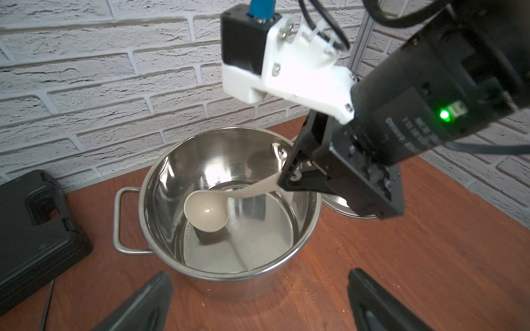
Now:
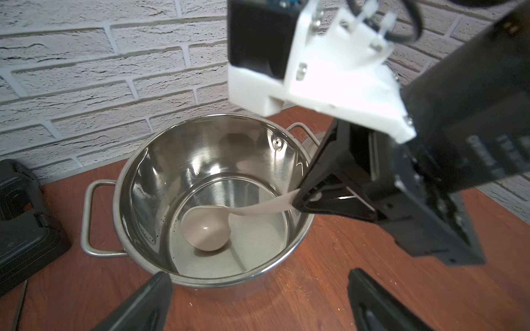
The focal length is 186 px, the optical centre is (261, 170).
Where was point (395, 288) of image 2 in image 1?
[398, 290]
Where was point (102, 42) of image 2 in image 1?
[125, 65]
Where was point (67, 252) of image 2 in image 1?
[88, 255]
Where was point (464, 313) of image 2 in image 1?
[466, 315]
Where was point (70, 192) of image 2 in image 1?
[91, 200]
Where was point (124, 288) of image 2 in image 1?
hidden
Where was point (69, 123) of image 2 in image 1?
[92, 136]
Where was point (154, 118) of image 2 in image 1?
[167, 131]
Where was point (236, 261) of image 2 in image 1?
[245, 264]
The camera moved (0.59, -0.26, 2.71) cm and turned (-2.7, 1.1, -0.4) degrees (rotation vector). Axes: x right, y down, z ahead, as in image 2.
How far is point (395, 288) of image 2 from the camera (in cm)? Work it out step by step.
Match in image 1: (398, 290)
Lens distortion: small, but non-square pixels can throw off triangulation
Depth ~ 33.1 cm
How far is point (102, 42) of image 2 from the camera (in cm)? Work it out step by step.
Match in image 1: (125, 65)
Lens distortion: small, but non-square pixels can throw off triangulation
Depth ~ 34.8 cm
